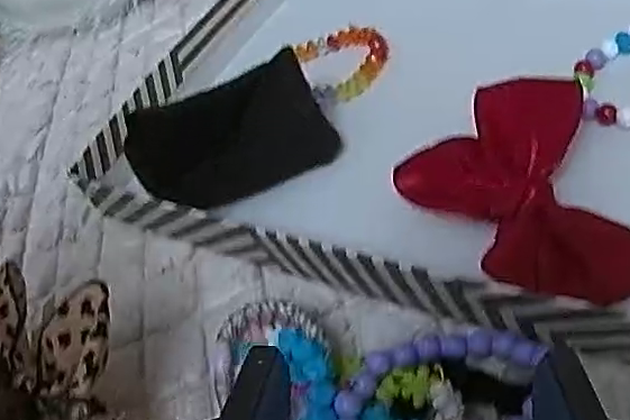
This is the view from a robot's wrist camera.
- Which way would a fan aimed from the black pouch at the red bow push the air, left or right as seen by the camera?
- Right
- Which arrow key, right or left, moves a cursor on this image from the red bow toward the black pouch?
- Left
